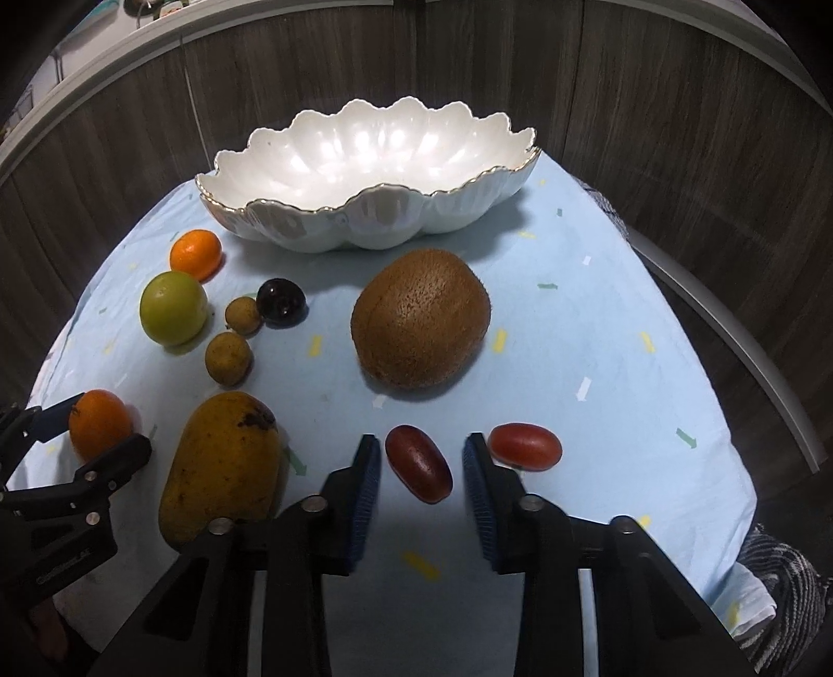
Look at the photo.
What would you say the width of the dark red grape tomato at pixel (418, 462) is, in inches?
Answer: 0.7 inches
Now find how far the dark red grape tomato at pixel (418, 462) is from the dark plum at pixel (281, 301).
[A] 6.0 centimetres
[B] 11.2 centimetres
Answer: [B] 11.2 centimetres
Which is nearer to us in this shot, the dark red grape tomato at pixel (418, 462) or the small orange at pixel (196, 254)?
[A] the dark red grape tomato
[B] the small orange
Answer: [A] the dark red grape tomato
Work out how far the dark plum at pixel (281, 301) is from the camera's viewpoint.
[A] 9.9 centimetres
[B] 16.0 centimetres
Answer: [B] 16.0 centimetres
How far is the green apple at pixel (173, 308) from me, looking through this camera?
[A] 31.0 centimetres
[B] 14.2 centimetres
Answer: [B] 14.2 centimetres
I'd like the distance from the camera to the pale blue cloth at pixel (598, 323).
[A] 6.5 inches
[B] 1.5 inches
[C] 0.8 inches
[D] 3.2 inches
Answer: [A] 6.5 inches
